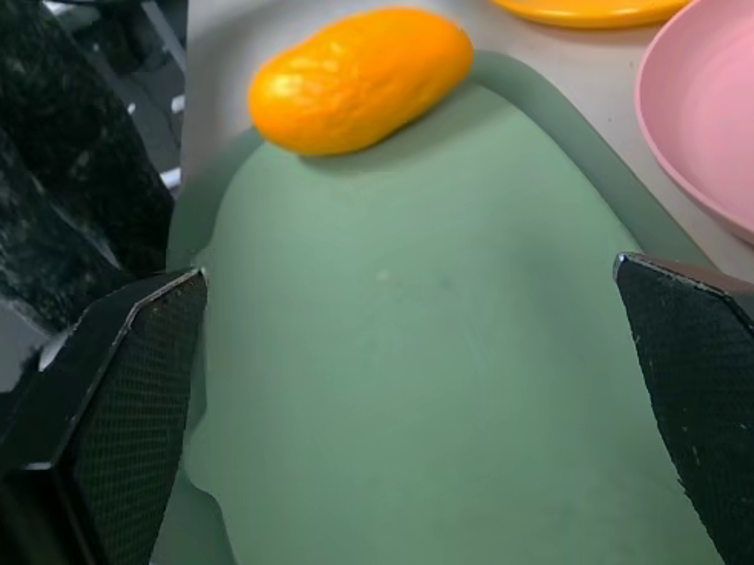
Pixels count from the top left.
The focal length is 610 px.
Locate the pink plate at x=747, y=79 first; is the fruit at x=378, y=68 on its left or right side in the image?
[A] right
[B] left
[B] left
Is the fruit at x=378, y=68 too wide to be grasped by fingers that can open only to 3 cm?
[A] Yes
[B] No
[A] Yes
